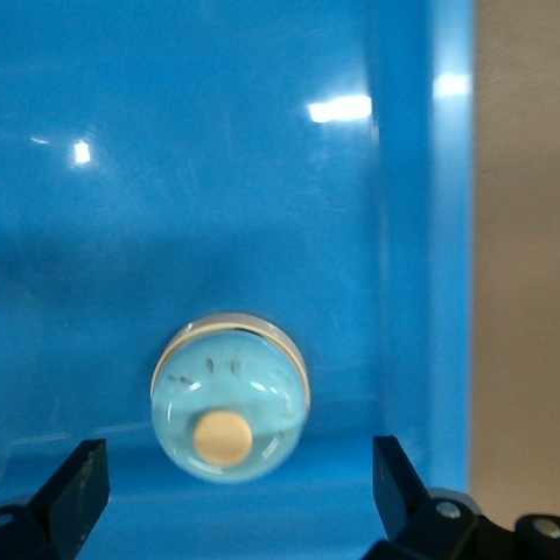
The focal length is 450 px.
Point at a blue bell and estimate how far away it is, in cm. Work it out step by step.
Position in the image: (229, 393)
Edge pixels: (231, 313), (231, 482)
Span in the image = 482 − 313 = 169 px
Real span ≈ 6.4 cm
Depth = focal length × real span / span in the image = 450 × 6.4 / 169 = 17.0 cm
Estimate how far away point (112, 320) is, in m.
0.191
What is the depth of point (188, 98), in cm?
17.1
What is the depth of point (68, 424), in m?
0.202
